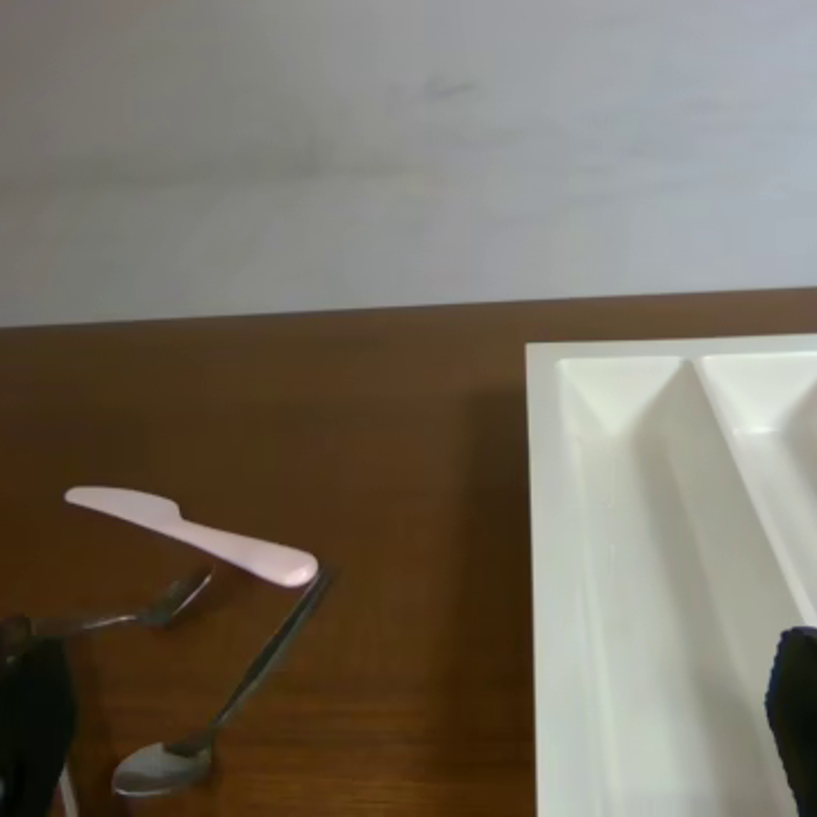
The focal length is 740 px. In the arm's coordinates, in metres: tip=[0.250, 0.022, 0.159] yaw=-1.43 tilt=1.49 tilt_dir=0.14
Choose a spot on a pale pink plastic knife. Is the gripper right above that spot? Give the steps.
Pale pink plastic knife: at (275, 563)
Going straight down, the gripper lands: below the image
Error right in the image ≈ -0.087 m
Error up in the image ≈ 0.208 m
Image right, in the arm's axes = (cos(yaw), sin(yaw)) = (cos(-1.43), sin(-1.43)) = (0.140, -0.990)
Image up, in the arm's axes = (-sin(yaw), cos(yaw)) = (0.990, 0.140)
Move = error right × image right + error up × image up = -0.087 × (0.140, -0.990) + 0.208 × (0.990, 0.140) = (0.194, 0.115) m
Goal = tip + move = (0.250, 0.022) + (0.194, 0.115) = (0.444, 0.137) m
Length of the move = √(0.194² + 0.115²) = 0.226 m
Lined up (within 0.02 m)? 0.226 ≥ 0.02, so no
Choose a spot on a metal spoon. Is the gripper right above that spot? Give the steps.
Metal spoon: at (164, 768)
Going straight down, the gripper lands: below the image
Error right in the image ≈ -0.108 m
Error up in the image ≈ 0.099 m
Image right, in the arm's axes = (cos(yaw), sin(yaw)) = (cos(-1.43), sin(-1.43)) = (0.140, -0.990)
Image up, in the arm's axes = (-sin(yaw), cos(yaw)) = (0.990, 0.140)
Move = error right × image right + error up × image up = -0.108 × (0.140, -0.990) + 0.099 × (0.990, 0.140) = (0.083, 0.121) m
Goal = tip + move = (0.250, 0.022) + (0.083, 0.121) = (0.333, 0.143) m
Length of the move = √(0.083² + 0.121²) = 0.147 m
Lined up (within 0.02 m)? 0.147 ≥ 0.02, so no
